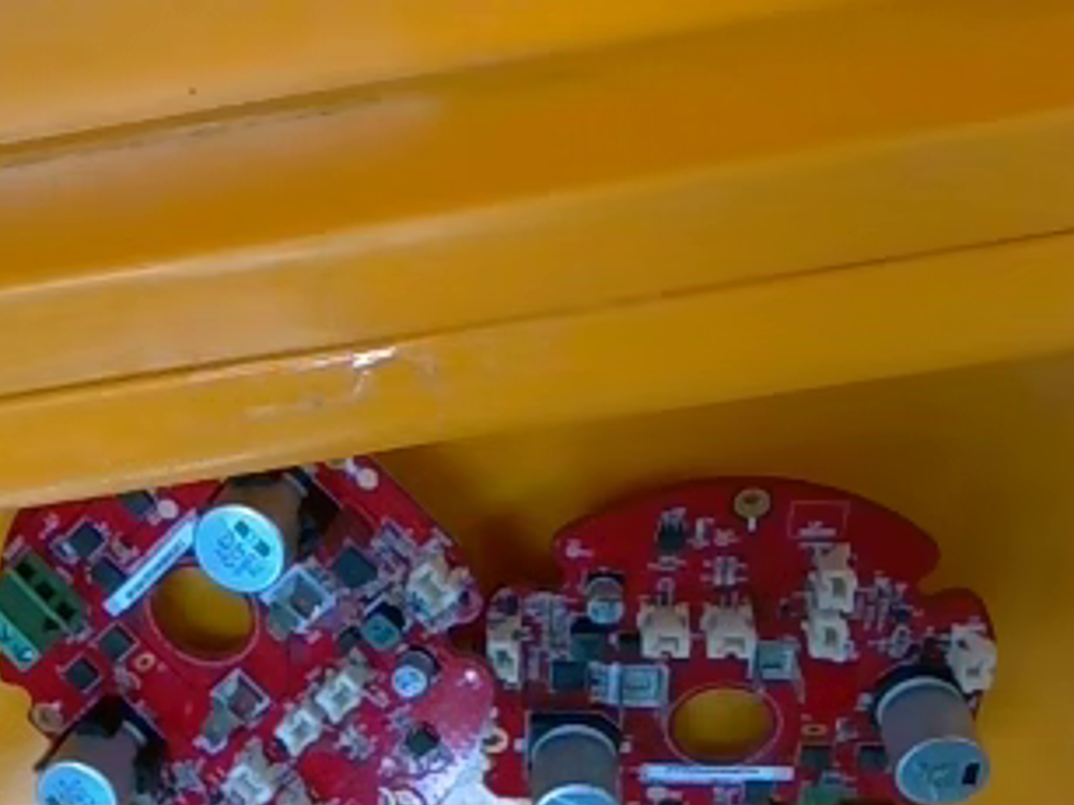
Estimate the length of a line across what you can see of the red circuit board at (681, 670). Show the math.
True size ≈ 8.7 cm
Endpoints: (495, 670), (991, 670)
Size in pixels = 991 - 495 = 496 px
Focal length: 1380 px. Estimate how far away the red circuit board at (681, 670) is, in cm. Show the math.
Distance from the camera = focal length · true size / size in pixels = 1380 · 8.7 / 496 = 24.2 cm
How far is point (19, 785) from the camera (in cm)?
26.6
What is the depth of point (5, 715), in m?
0.26
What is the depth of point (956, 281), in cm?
16.7
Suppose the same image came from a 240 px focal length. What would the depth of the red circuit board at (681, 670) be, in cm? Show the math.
Distance from the camera = focal length · true size / size in pixels = 240 · 8.7 / 496 = 4.2 cm
